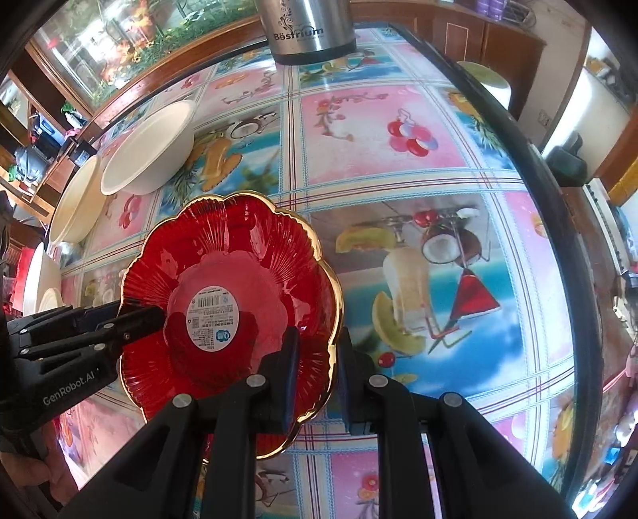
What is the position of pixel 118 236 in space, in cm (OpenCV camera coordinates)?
(-21.4, -3.7, 20.0)

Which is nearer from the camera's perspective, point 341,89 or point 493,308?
point 493,308

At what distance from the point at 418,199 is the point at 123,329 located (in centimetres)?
19.8

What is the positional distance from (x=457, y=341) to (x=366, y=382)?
72mm

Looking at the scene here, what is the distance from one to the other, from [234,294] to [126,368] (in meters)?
0.09

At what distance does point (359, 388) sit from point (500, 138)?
0.23 m

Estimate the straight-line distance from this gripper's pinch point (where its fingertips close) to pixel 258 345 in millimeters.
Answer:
38

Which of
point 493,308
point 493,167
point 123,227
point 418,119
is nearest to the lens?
point 493,308

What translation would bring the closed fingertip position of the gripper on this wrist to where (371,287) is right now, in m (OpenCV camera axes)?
(0.030, -0.027, 0.006)

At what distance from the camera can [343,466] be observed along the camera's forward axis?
10.4cm

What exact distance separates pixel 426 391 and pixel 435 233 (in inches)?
3.63

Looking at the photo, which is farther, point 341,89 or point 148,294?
point 341,89

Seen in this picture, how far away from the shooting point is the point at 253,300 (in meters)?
0.15

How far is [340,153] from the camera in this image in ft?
0.56

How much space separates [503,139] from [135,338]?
31.9 centimetres

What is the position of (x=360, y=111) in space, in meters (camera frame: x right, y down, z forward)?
(0.039, -0.143, 0.186)

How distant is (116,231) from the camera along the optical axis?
0.20 metres

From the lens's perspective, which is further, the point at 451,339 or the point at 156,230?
the point at 156,230

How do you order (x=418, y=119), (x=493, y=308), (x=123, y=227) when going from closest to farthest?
(x=493, y=308), (x=418, y=119), (x=123, y=227)

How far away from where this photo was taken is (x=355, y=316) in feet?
0.43

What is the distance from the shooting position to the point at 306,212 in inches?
6.26

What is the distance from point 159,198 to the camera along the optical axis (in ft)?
0.66

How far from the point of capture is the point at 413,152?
0.525 feet

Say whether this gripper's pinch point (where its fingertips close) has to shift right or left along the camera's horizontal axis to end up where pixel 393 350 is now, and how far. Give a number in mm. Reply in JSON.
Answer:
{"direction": "right", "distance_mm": 40}

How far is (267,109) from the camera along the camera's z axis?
21.2 cm

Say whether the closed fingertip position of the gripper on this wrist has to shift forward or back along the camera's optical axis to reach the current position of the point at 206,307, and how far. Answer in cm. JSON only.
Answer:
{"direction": "forward", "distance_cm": 2.2}

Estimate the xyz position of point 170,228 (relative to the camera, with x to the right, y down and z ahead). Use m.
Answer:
(-0.101, -0.029, 0.147)
